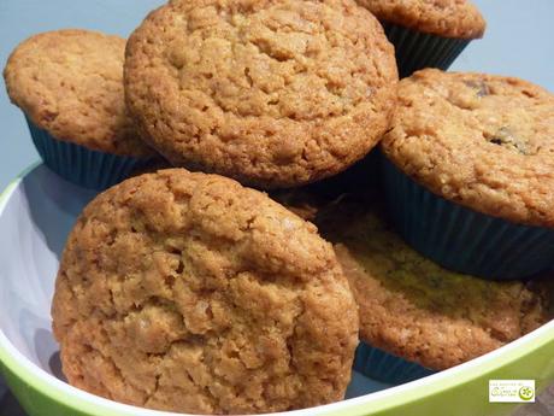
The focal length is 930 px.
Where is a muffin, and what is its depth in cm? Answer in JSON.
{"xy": [201, 299], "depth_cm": 23.7}
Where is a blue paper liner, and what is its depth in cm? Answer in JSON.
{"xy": [83, 162], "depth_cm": 31.3}
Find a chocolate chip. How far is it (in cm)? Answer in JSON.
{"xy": [508, 140], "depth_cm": 27.9}
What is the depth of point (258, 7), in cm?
27.7
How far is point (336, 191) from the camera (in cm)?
31.5
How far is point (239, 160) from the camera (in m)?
0.257
